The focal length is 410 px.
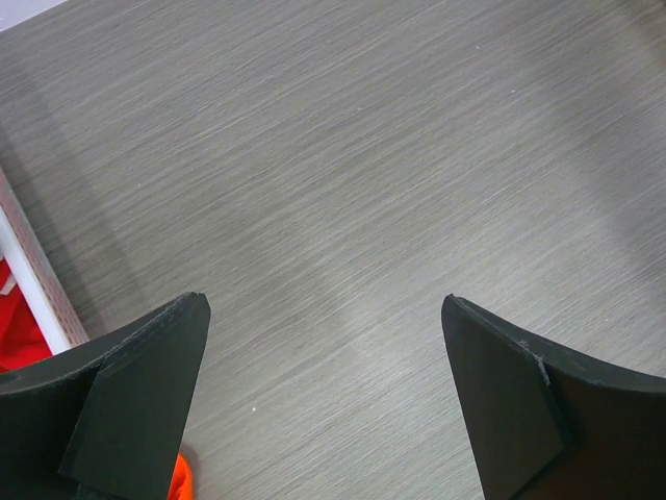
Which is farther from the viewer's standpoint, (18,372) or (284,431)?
(284,431)

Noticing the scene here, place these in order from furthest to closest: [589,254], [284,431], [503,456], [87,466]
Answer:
[589,254] > [284,431] > [503,456] > [87,466]

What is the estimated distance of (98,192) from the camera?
423mm

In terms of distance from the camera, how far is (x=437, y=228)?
43.3 centimetres

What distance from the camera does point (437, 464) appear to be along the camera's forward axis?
40.6 cm

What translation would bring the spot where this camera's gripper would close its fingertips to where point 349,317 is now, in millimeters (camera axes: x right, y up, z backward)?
(19, -48, -270)

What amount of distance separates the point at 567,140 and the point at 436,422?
33.7 centimetres

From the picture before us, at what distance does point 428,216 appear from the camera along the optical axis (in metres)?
0.43

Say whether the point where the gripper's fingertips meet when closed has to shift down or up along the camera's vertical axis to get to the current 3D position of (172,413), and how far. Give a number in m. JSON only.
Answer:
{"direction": "down", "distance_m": 0.027}

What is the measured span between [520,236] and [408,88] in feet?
0.67

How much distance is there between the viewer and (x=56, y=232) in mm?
417

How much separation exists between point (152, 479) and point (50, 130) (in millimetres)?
454

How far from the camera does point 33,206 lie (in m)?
0.42

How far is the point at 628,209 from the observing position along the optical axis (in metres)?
0.44

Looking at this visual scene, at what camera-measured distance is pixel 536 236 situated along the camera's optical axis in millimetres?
435

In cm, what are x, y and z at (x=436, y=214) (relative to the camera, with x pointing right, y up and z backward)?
(10.9, 4.1, -43.4)

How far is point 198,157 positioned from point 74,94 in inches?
5.99

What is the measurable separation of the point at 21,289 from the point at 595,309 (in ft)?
1.74

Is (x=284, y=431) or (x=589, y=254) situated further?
(x=589, y=254)

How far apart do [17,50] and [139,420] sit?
52.0 centimetres

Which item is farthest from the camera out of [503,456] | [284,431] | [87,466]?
[284,431]

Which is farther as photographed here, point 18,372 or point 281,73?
point 281,73

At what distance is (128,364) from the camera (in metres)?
0.09

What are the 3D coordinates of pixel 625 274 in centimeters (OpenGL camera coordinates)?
(31.4, -2.4, -43.5)

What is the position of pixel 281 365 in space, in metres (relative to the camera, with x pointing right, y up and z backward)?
(-0.053, -0.113, -0.411)

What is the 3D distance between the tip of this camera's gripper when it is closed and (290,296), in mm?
274

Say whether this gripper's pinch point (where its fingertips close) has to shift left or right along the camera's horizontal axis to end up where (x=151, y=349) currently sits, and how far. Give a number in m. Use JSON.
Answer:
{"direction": "left", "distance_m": 0.042}
